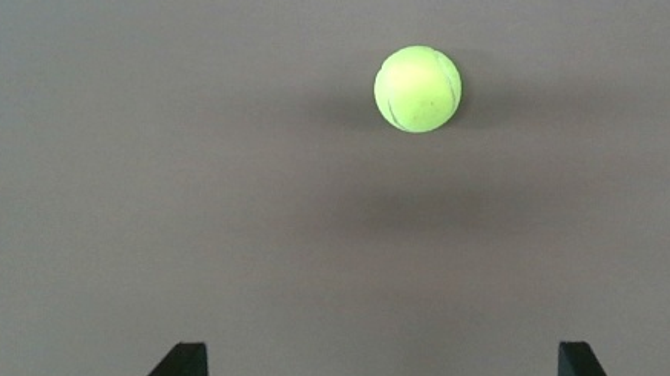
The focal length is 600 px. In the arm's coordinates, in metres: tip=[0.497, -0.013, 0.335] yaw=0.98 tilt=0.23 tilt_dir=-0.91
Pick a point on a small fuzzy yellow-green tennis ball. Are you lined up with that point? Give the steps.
Small fuzzy yellow-green tennis ball: at (416, 83)
Where the gripper would land: (437, 96)
Error right in the picture ≈ -0.015 m
Error up in the picture ≈ 0.010 m
Picture right, in the arm's axes = (cos(yaw), sin(yaw)) = (cos(0.98), sin(0.98)) = (0.557, 0.830)
Picture up, in the arm's axes = (-sin(yaw), cos(yaw)) = (-0.830, 0.557)
Move = error right × picture right + error up × picture up = -0.015 × (0.557, 0.830) + 0.010 × (-0.830, 0.557) = (-0.017, -0.007) m
New position = tip + move = (0.497, -0.013) + (-0.017, -0.007) = (0.480, -0.020) m
Length of the move = √((-0.017)² + (-0.007)²) = 0.018 m
Lined up (within 0.02 m)? 0.018 < 0.02, so yes
